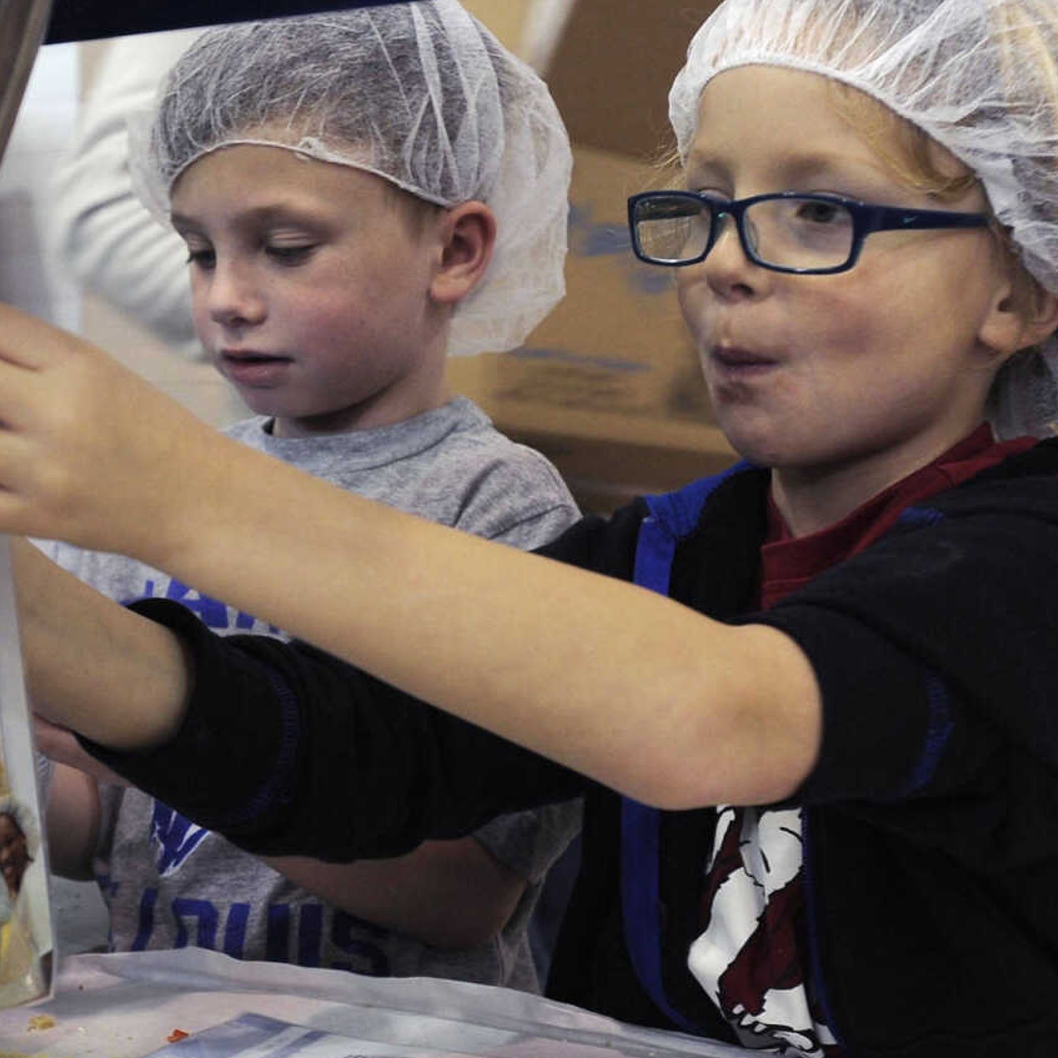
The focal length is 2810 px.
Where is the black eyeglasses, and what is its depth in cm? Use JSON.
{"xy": [773, 227], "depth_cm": 106.6}
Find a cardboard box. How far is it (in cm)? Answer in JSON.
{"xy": [612, 297], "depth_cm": 188.9}
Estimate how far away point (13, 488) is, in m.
0.79
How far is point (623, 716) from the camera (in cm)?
89.0
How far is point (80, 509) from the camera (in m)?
0.80
